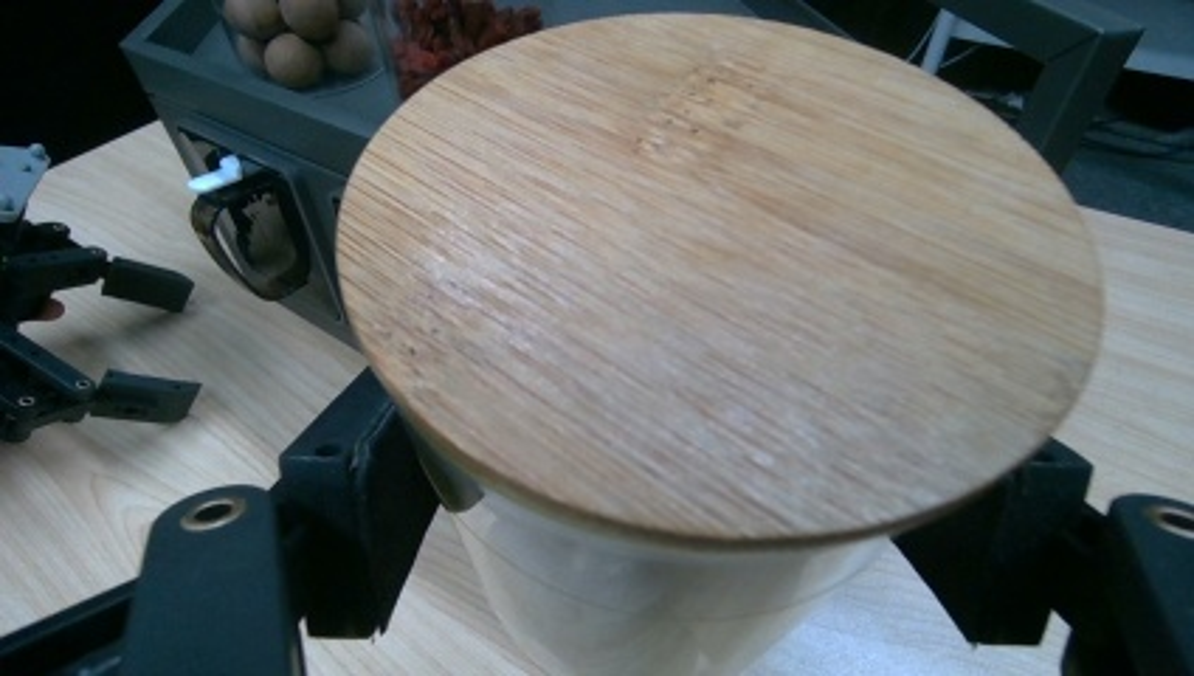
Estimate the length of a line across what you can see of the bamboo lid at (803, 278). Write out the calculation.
Actual size ~ 7.5 cm
Endpoints: (342, 278), (1099, 278)
Size in the image = 1099 - 342 = 757 px
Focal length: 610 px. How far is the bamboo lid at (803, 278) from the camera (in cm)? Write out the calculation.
Depth = focal length * actual size / size in the image = 610 * 7.5 / 757 = 6.0 cm
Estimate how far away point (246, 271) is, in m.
0.266
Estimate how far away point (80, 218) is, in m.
0.440
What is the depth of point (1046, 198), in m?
0.066
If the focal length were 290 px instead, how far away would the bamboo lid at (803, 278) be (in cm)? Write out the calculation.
Depth = focal length * actual size / size in the image = 290 * 7.5 / 757 = 2.9 cm
